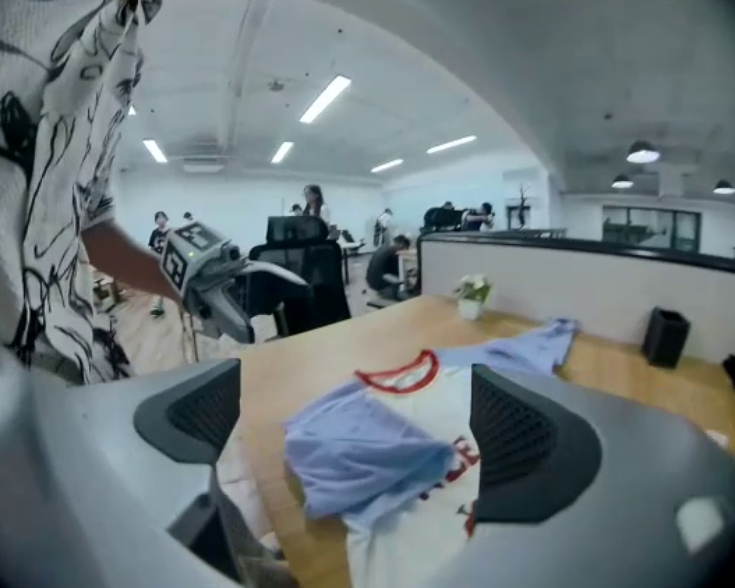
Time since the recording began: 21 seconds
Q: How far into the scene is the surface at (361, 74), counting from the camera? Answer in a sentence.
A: The surface at (361, 74) is at a depth of 2.25 metres.
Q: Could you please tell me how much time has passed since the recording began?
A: 21 seconds
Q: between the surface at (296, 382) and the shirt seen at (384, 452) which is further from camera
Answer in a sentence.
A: Comparing the surface at (296, 382) with the shirt seen at (384, 452), the object at greater depth is the surface at (296, 382).
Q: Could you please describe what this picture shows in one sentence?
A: A wide-angle view from a gripper shows a garment laid on a wooden desk in a bright office, with a person in a patterned top holding another gripper-like device on the left and several people in the background.
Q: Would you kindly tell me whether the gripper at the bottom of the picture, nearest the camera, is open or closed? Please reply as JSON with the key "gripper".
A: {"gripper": "open"}
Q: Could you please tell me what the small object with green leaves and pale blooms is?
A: A small potted plant
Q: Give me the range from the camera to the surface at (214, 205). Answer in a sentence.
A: From the viewpoint of this photo, the surface at (214, 205) is 4.04 metres away.
